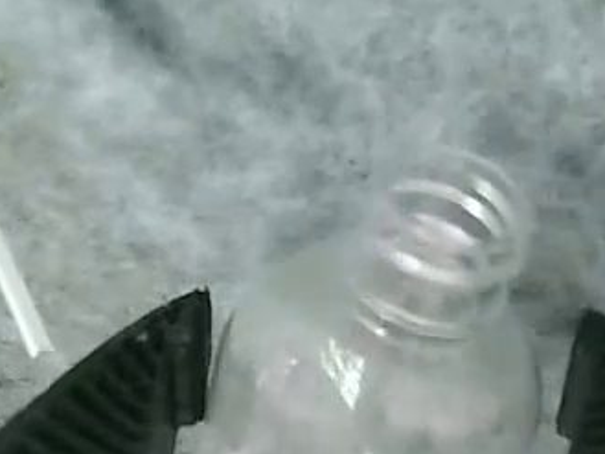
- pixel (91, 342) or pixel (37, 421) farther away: pixel (91, 342)
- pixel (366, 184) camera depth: 114 mm
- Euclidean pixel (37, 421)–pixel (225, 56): 51 mm
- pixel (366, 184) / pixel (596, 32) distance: 36 mm
